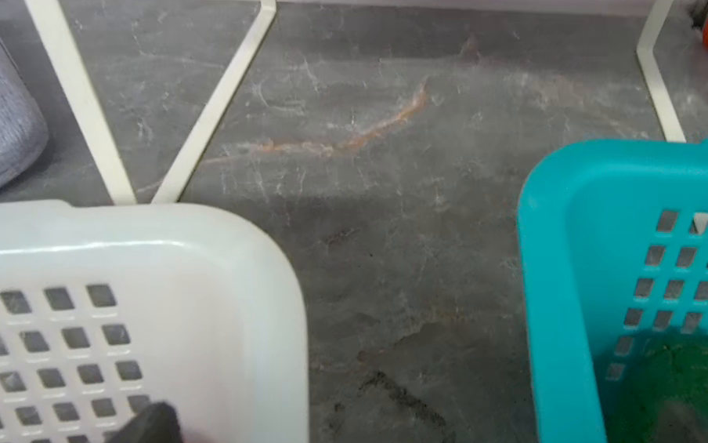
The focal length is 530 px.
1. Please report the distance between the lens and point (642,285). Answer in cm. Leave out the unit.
17.9
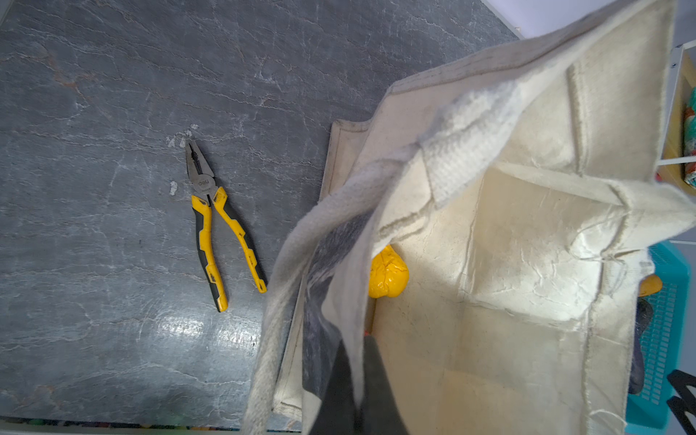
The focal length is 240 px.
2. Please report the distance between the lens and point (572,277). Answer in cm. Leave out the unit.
23.5
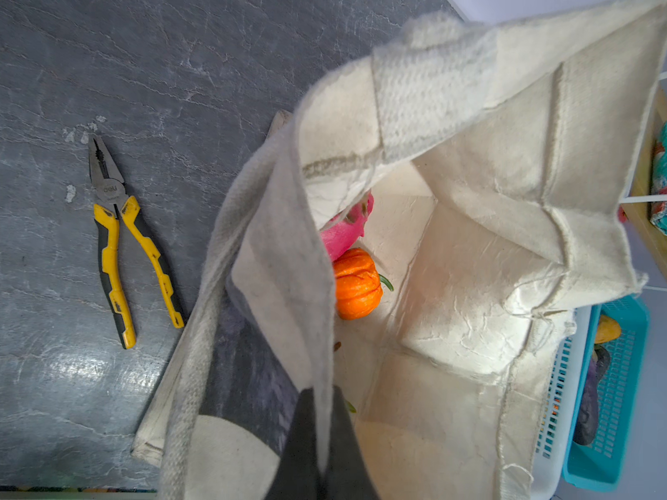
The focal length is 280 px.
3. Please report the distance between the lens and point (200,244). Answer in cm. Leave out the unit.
28.5
